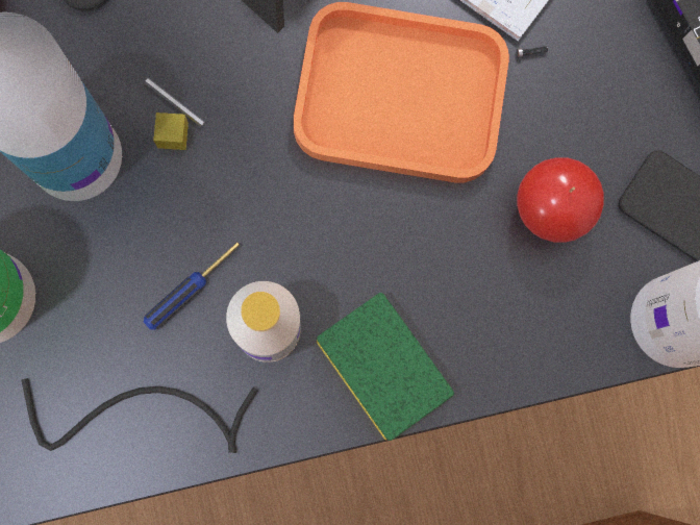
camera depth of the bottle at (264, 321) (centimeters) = 74.9
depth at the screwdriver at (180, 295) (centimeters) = 89.5
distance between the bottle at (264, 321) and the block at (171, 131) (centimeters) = 25.1
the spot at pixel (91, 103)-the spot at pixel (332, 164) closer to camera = spot at pixel (91, 103)
